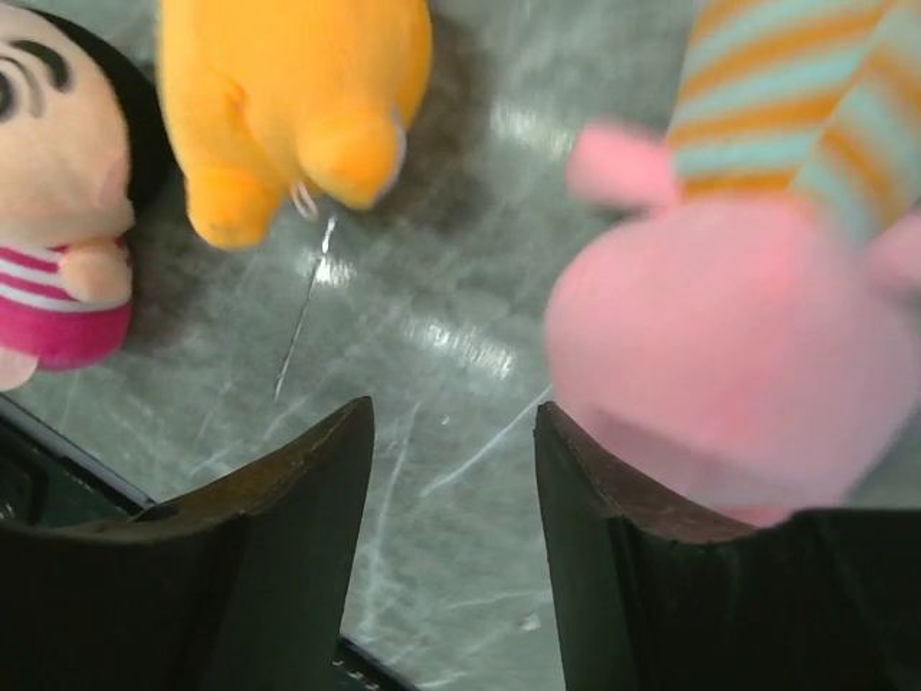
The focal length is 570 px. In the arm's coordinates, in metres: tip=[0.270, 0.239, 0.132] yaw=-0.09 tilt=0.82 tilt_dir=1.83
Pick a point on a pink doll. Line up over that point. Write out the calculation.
Pink doll: pixel (78, 108)
Spot straight below the gripper: (547, 355)
Offset right in the image ≈ -0.180 m
Offset up in the image ≈ 0.103 m
Image right, in the arm's axes = (cos(yaw), sin(yaw)) = (cos(-0.09), sin(-0.09)) = (0.996, -0.090)
Image up, in the arm's axes = (-sin(yaw), cos(yaw)) = (0.090, 0.996)
Move = offset right * image right + offset up * image up = -0.180 * (0.996, -0.090) + 0.103 * (0.090, 0.996) = (-0.170, 0.119) m
Goal = tip + move = (0.270, 0.239) + (-0.170, 0.119) = (0.100, 0.358) m
Distance to move = sqrt((-0.170)^2 + 0.119^2) = 0.208 m
Lined up before moving (within 0.02 m)? 0.208 >= 0.02, so no
